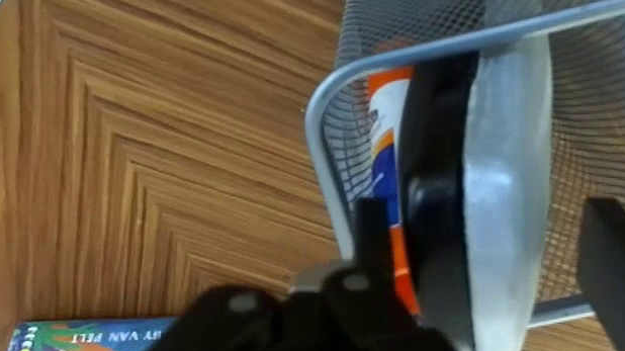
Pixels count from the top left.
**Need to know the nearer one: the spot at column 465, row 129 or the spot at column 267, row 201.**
spot at column 465, row 129

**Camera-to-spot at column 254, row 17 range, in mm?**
277

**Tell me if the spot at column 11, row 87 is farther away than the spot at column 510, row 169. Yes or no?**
Yes

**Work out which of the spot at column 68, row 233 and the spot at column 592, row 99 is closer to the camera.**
spot at column 592, row 99

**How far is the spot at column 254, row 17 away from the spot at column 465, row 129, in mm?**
146

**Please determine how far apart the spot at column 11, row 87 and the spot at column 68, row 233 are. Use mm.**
73

